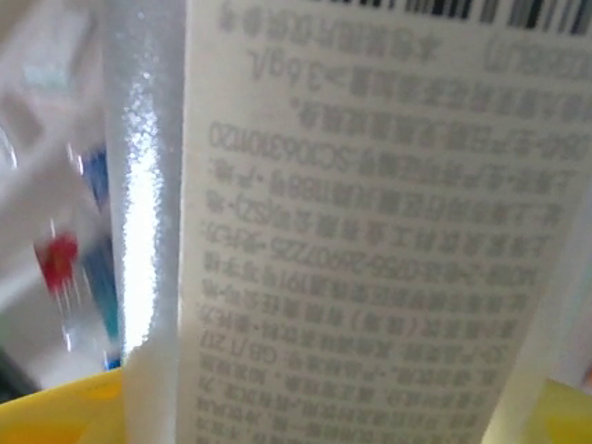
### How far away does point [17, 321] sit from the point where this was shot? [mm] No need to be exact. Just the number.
490

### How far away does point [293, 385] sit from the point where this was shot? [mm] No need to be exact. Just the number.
63

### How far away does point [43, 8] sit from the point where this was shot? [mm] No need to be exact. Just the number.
629

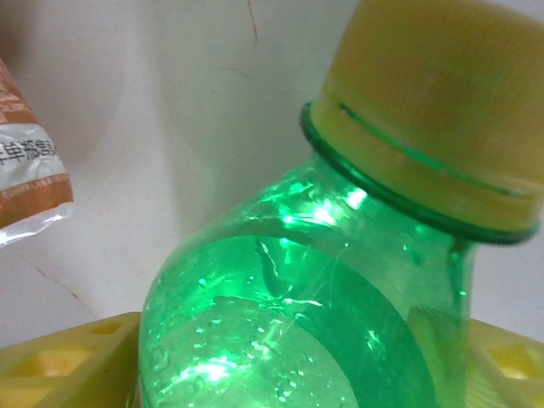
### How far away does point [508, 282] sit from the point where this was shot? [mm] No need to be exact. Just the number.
111

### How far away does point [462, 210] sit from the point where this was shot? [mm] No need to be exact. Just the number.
97

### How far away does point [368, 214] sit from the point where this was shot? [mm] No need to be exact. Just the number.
100

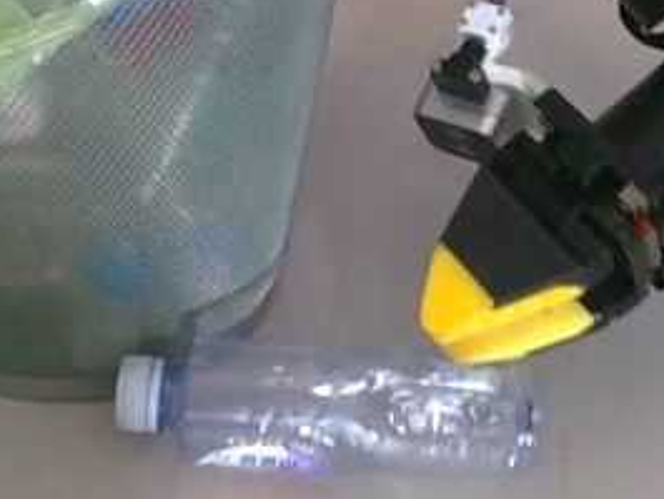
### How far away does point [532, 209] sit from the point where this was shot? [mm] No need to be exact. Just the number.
358

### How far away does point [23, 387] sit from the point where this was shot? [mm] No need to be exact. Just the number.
445

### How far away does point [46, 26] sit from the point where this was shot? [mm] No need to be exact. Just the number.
305

